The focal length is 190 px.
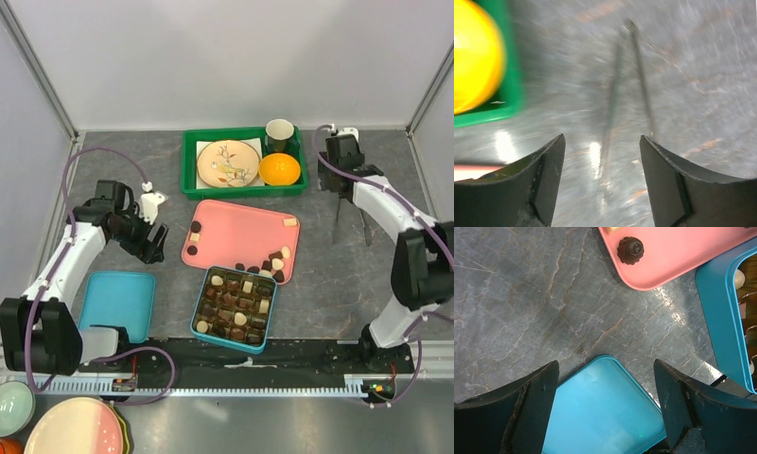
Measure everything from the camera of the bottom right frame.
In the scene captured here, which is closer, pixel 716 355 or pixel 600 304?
pixel 600 304

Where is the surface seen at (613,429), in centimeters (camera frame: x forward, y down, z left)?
(29.6, 14.2, -0.8)

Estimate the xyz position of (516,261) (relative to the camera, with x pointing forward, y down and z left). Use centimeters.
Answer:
(19.8, -8.6, 9.9)

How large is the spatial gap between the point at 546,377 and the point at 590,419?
19.1 cm

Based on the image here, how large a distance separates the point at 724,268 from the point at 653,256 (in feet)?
0.250

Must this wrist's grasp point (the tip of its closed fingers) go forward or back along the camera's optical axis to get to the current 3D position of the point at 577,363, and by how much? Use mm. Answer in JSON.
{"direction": "forward", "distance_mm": 100}

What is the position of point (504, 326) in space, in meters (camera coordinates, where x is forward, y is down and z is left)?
(0.219, -0.017, 0.123)

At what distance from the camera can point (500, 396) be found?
78mm

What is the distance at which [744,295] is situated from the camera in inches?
8.20

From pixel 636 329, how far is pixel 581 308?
0.077 metres

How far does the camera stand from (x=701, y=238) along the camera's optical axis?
0.217m

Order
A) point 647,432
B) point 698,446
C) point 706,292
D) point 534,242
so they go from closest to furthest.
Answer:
point 698,446 < point 534,242 < point 706,292 < point 647,432

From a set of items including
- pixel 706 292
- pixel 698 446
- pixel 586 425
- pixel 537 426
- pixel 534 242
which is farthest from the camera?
pixel 586 425

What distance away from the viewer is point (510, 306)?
0.212m

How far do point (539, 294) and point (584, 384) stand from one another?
131mm

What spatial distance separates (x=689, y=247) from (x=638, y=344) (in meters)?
0.133

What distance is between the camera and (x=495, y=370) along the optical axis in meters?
0.234

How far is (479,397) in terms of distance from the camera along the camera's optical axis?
3.07 inches

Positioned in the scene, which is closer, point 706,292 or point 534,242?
point 534,242

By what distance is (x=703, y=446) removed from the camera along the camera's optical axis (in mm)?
74

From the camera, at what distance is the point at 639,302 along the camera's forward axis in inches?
9.24

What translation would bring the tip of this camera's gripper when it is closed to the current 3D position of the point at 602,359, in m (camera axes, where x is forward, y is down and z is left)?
(0.101, 0.006, 0.007)

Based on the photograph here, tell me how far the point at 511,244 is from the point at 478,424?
19.7 cm

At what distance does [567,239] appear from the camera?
19.9 centimetres

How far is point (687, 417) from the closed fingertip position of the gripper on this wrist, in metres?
0.076

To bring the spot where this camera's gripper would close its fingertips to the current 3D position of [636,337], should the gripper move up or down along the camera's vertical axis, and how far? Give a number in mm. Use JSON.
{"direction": "up", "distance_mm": 24}

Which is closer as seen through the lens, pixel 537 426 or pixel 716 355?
pixel 537 426
